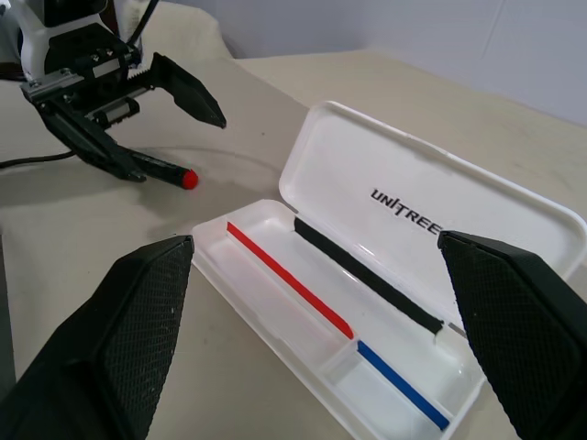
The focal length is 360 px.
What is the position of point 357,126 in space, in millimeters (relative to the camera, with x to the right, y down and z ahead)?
(55, -75, 291)

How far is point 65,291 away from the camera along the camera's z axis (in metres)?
0.239

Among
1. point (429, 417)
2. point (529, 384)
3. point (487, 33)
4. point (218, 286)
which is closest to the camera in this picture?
point (529, 384)

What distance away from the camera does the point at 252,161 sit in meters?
0.404

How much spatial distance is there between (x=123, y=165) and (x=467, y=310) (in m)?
0.190

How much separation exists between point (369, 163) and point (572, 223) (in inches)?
5.36

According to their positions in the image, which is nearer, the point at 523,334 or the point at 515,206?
the point at 523,334

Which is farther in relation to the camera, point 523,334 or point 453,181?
point 453,181

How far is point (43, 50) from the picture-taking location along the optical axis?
8.37 inches

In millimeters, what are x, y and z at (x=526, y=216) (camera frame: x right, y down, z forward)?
(147, -2, 221)

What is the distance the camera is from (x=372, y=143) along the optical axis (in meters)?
0.283

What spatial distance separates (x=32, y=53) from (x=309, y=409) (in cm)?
25.8

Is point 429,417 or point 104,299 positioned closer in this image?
point 104,299

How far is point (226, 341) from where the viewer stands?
22.6 cm

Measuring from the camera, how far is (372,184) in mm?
284

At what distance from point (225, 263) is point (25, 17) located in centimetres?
19.2

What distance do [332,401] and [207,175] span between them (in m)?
0.254

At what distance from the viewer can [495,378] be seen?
0.075 meters

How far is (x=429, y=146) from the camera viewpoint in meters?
0.247

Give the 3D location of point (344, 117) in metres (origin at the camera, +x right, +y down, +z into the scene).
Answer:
(0.046, -0.084, 0.298)

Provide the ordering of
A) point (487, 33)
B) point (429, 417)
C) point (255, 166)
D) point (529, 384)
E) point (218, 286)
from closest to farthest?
1. point (529, 384)
2. point (429, 417)
3. point (218, 286)
4. point (255, 166)
5. point (487, 33)

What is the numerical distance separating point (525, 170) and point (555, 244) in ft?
0.993

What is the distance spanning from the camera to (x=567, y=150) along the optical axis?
523 mm
